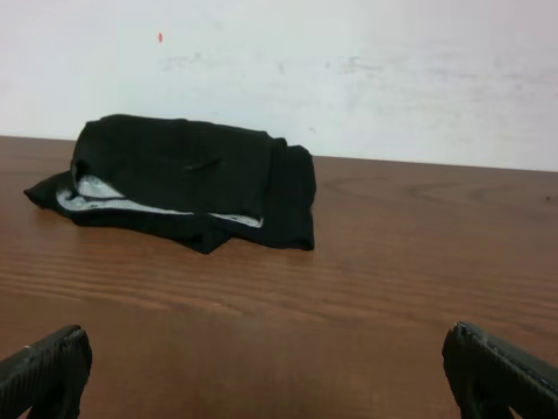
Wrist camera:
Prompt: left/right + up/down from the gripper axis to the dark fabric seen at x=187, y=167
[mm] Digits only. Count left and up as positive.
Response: 105, -89

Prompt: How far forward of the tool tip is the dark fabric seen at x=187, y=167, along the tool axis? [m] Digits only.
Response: 0.383

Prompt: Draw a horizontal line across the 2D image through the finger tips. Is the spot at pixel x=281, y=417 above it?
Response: no

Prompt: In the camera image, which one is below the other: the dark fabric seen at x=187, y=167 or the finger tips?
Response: the finger tips

